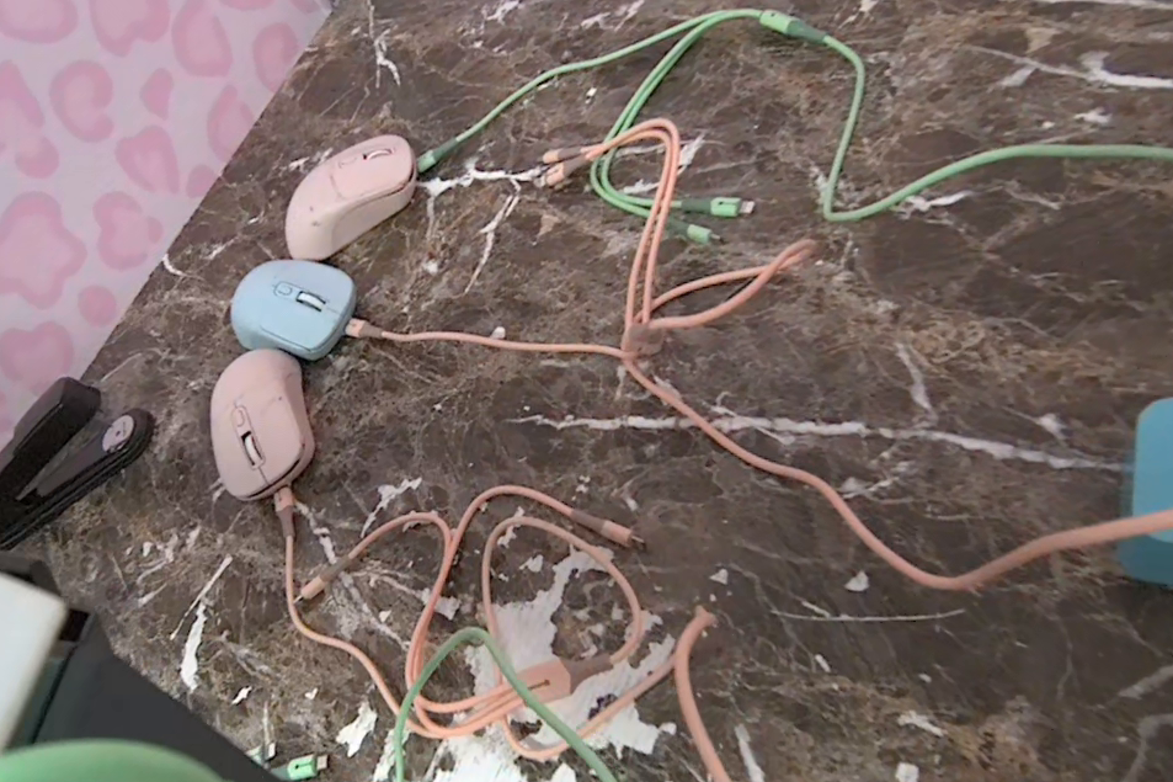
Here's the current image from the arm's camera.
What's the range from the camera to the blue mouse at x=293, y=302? Approximately 52.9 centimeters.
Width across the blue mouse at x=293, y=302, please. Approximately 5.7 centimeters.
